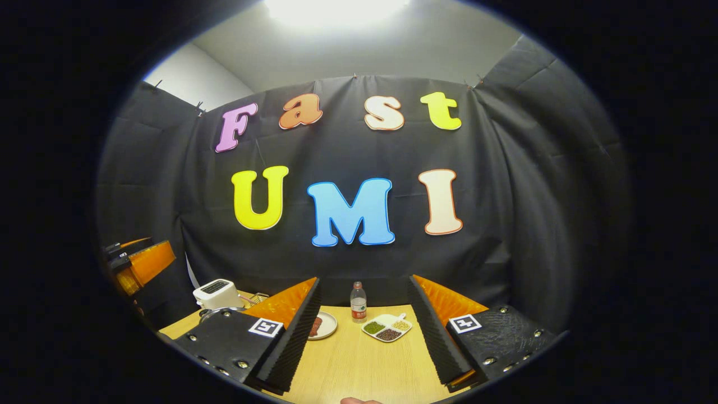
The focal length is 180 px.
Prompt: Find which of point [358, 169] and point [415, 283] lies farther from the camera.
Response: Point [358, 169].

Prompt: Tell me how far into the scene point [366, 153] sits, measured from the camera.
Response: 27.8in.

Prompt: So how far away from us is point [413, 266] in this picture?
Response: 27.2in.

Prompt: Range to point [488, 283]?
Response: 24.7in.

